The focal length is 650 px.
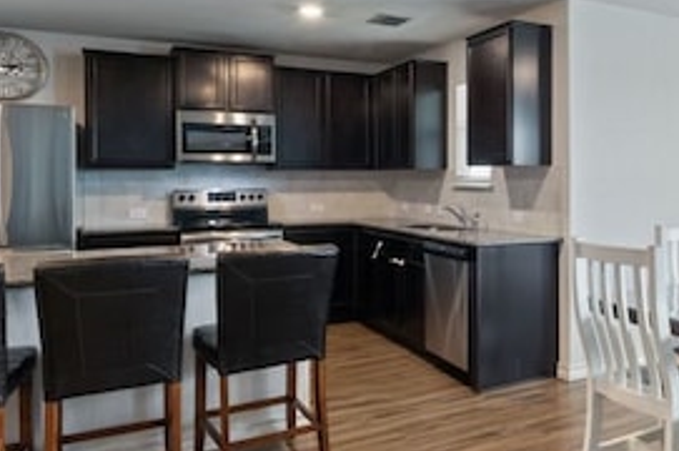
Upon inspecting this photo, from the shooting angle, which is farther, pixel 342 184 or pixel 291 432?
pixel 342 184

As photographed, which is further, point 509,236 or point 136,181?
point 136,181

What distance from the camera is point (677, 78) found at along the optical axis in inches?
171

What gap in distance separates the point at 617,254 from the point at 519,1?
2465 mm

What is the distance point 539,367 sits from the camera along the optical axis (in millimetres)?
4167

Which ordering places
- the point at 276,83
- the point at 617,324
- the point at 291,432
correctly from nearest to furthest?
the point at 617,324
the point at 291,432
the point at 276,83

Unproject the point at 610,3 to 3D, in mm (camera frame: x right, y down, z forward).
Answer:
(1827, -1512, 4065)

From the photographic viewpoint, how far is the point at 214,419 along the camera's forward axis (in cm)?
357

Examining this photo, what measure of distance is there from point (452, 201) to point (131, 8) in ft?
9.23

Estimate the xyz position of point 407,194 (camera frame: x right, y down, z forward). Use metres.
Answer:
(0.73, -0.32, 6.66)

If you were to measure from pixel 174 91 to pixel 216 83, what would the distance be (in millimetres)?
328

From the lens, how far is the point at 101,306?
106 inches

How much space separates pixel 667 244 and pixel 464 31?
9.29 feet

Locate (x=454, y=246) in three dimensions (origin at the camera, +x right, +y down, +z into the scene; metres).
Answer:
(0.76, 0.14, 4.15)

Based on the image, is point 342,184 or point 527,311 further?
point 342,184

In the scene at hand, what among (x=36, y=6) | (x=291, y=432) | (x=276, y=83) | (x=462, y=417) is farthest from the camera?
(x=276, y=83)

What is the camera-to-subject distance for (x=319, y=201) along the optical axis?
6768 millimetres

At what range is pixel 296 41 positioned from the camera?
581cm

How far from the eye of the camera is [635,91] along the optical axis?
13.8 ft

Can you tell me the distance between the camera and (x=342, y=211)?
684 cm

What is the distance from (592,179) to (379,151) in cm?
262

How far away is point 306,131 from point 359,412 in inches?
123

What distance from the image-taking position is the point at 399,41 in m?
5.59
